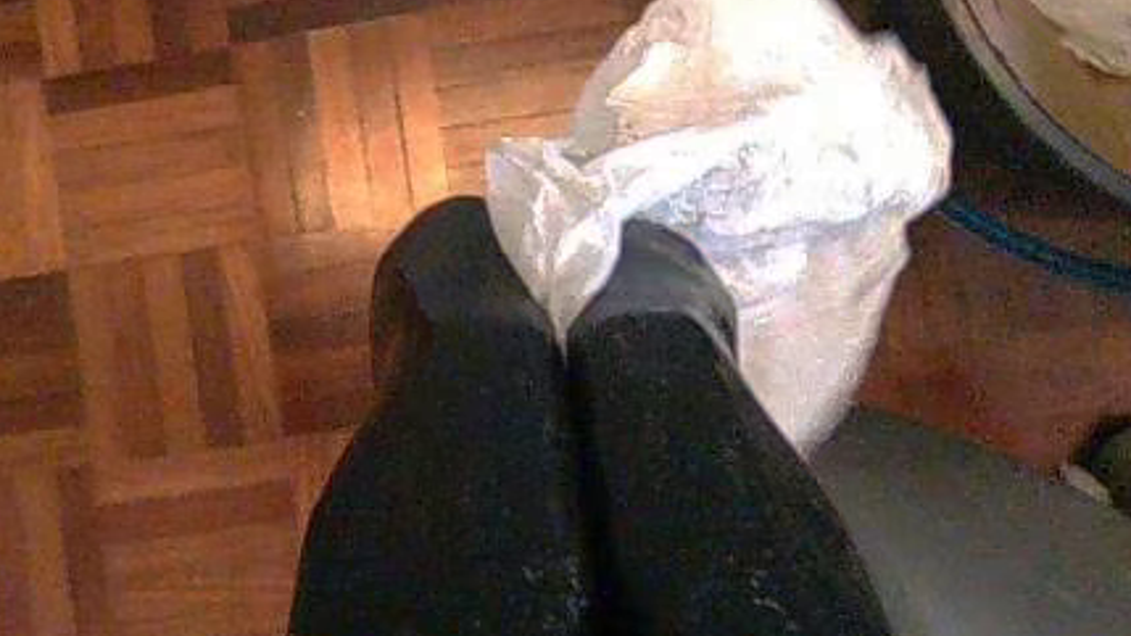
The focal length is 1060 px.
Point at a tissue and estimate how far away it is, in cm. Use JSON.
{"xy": [755, 172], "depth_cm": 10.6}
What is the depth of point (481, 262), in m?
0.08
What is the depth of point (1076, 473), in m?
0.61
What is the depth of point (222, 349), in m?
0.66
